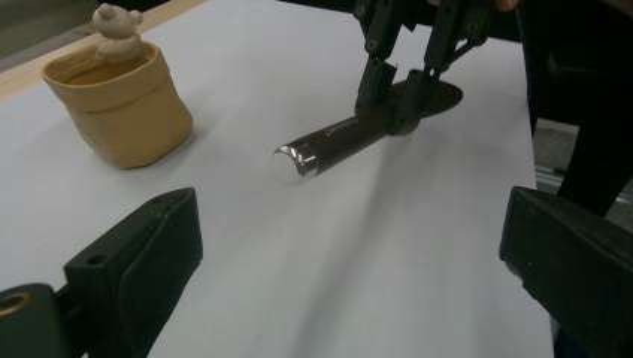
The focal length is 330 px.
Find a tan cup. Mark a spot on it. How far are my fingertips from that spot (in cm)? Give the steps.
Where the fingertips would meet: at (344, 200), depth ≈ 11.4 cm
Tan cup: at (130, 115), depth ≈ 23.2 cm
Ahead = object depth - fingertip depth = 23.2 - 11.4 = 11.8 cm
Right of the fingertips ≈ -14.4 cm
Down from the fingertips ≈ -5.3 cm
Distance = √(ahead² + right² + down²) = √(11.8² + (-14.4)² + (-5.3)²) = 19.4 cm
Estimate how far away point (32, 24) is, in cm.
116.8
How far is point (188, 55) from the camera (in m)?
0.400
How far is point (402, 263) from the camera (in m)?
0.215
